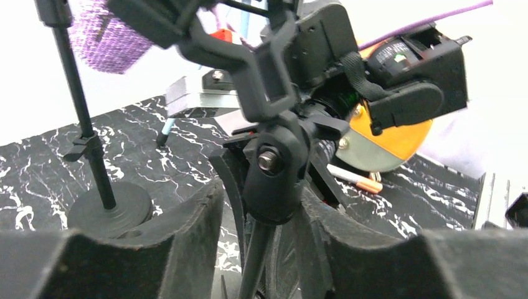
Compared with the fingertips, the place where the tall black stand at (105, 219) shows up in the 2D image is lower.
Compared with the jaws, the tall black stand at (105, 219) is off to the left.
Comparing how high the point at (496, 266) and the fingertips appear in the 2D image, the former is lower.
